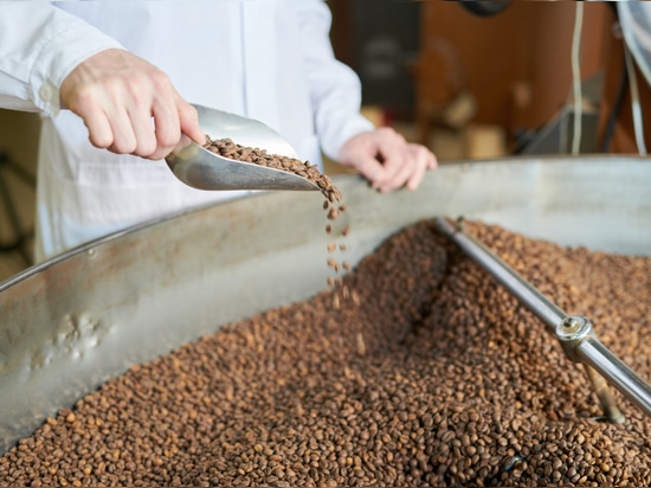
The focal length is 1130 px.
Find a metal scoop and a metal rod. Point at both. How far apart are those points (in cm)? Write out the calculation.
Metal scoop: pixel (230, 169), depth ≈ 114.5 cm
Metal rod: pixel (504, 275), depth ≈ 141.4 cm
Gap across the image ≈ 34.2 cm
Depth gap = 141.4 − 114.5 = 26.9 cm
Straight-line distance = √(gap across the image² + depth gap²) = √(34.2² + 26.9²) = 43.5 cm
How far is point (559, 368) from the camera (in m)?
1.36
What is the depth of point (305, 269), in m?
1.58
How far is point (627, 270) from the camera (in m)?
1.65
